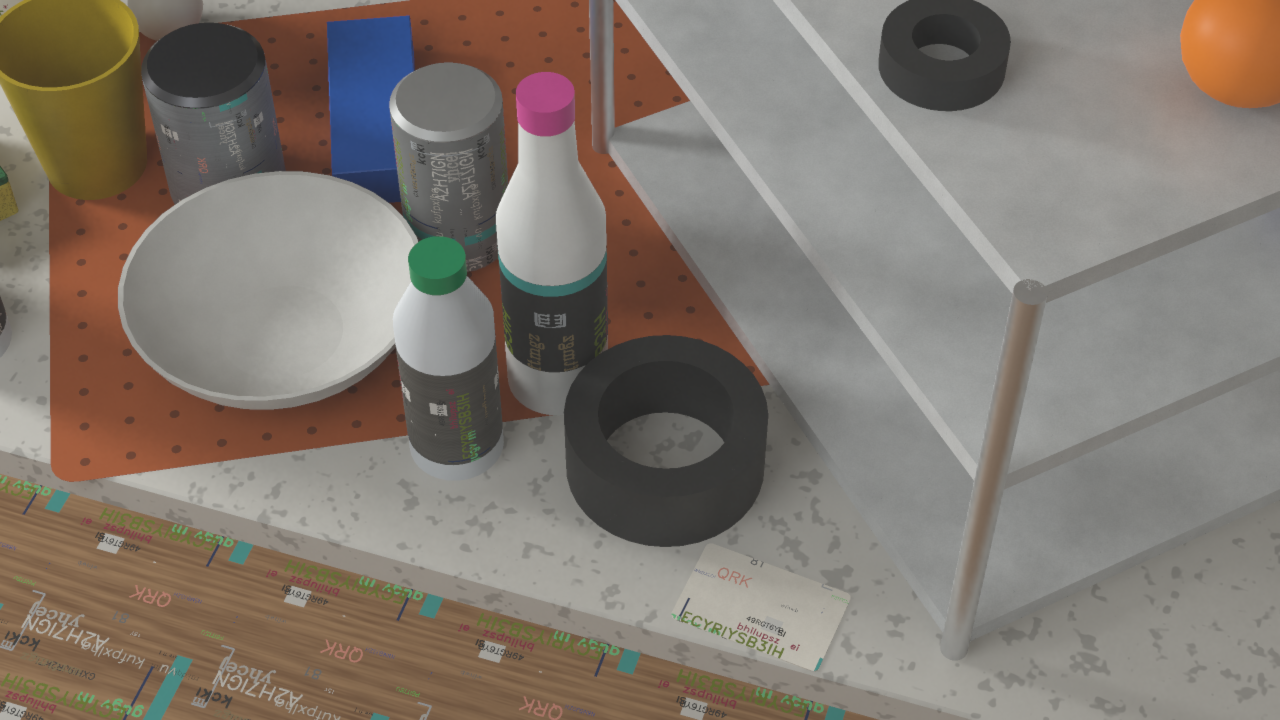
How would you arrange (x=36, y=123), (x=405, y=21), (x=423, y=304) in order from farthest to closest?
(x=405, y=21), (x=36, y=123), (x=423, y=304)

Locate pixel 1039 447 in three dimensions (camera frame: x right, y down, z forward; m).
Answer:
(0.196, 0.043, 1.056)

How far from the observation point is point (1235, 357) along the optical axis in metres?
1.092

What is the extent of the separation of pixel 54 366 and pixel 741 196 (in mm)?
432

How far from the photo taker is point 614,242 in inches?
53.06

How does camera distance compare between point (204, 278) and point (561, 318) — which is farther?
point (204, 278)

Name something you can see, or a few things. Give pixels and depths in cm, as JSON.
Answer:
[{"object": "can", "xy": [451, 156], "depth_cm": 124.7}]

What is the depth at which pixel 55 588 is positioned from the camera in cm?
230.1

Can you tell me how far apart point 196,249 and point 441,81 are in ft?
0.613

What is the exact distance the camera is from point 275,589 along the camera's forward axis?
2.300 metres

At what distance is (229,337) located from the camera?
4.243 feet

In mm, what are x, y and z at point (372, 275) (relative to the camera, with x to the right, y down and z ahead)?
(-163, -51, 1309)

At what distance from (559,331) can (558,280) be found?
4.3 centimetres

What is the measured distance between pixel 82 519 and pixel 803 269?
128.1 cm

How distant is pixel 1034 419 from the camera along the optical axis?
3.499 feet

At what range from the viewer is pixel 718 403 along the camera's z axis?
4.039 feet

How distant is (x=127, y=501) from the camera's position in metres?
1.246

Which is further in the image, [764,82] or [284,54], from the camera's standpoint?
[284,54]
